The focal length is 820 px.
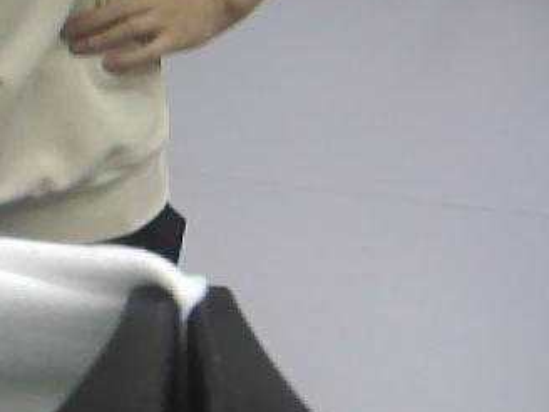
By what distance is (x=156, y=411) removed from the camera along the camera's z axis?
0.09m

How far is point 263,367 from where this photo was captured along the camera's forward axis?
9.7 cm

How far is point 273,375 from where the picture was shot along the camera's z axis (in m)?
0.10

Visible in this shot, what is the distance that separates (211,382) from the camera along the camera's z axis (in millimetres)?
92

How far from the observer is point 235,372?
94mm
